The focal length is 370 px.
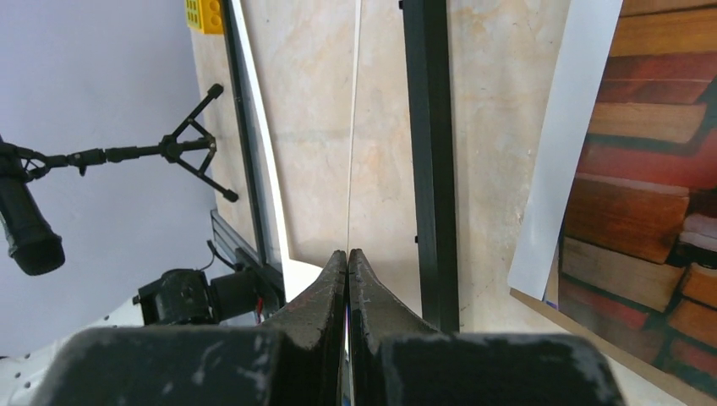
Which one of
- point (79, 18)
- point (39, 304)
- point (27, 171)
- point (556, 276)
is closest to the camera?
point (556, 276)

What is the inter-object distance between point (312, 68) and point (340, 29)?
0.168ft

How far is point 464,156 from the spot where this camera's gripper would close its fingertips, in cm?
7.9

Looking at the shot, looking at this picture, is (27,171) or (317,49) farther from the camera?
(27,171)

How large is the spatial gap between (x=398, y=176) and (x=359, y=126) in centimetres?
5.1

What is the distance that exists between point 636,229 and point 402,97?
133 mm

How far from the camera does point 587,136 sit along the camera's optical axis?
0.131 meters

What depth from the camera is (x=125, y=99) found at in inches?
26.06

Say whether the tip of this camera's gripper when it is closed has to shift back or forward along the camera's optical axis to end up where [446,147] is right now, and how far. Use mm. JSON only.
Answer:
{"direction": "forward", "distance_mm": 38}

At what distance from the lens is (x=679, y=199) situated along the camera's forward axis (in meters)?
0.112

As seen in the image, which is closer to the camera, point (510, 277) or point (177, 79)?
point (510, 277)

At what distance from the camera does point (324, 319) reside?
0.258ft

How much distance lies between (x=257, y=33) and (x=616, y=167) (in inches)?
14.31

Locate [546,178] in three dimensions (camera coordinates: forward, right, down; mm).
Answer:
(147, 76, -11)

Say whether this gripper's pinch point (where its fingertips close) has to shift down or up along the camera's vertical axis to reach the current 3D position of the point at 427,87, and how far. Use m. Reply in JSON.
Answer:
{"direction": "up", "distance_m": 0.079}

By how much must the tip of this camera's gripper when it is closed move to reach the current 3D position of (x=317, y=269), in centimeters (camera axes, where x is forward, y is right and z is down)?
(20.8, -3.6, 4.2)

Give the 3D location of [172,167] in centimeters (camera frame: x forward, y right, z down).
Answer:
(73.0, -37.4, -7.7)

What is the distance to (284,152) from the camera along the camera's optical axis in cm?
38.1

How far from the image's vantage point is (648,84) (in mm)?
114

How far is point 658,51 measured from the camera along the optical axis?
110mm

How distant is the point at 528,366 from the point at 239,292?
529mm

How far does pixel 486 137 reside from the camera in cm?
16.9

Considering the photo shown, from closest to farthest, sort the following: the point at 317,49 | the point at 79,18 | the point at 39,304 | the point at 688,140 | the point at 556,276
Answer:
the point at 688,140 < the point at 556,276 < the point at 317,49 < the point at 79,18 < the point at 39,304

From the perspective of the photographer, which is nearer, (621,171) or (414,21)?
(621,171)

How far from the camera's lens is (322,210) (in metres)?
0.329

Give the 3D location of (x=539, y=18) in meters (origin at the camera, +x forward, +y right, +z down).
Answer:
(0.138, 0.069, -0.072)

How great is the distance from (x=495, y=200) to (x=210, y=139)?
0.513m
